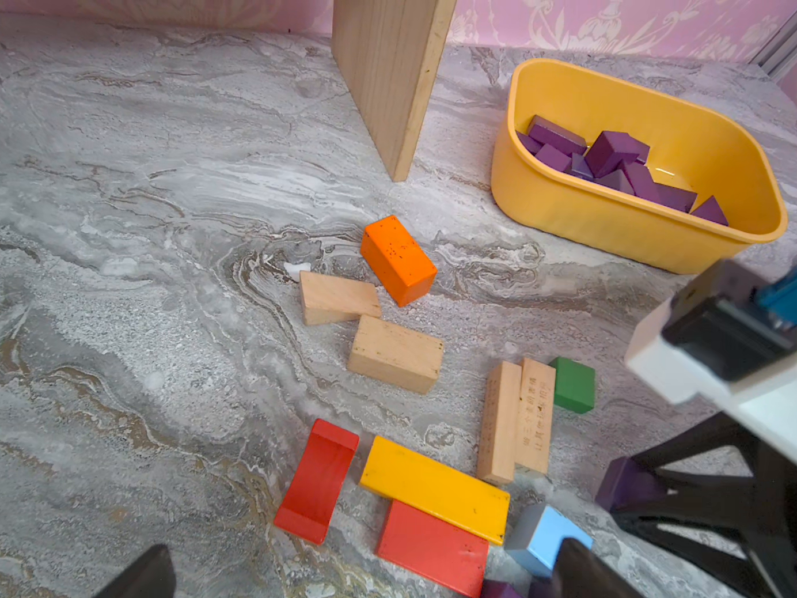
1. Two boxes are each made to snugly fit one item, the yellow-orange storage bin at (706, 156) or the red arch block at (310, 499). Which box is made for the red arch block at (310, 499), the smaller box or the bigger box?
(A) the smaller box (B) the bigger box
A
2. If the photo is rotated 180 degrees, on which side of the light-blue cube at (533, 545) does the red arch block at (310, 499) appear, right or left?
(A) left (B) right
B
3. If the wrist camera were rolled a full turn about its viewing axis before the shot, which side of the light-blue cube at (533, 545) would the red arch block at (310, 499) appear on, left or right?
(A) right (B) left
B
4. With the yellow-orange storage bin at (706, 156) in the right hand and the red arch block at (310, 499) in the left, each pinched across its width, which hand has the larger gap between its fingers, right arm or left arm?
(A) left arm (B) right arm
B
